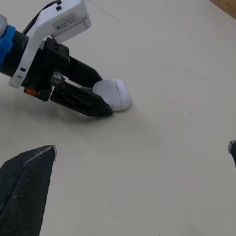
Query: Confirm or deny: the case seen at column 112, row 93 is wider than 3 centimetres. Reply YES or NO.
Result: YES
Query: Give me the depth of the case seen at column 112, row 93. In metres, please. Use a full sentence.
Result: Relative to the camera, the case seen at column 112, row 93 sits at a depth of 0.313 metres.
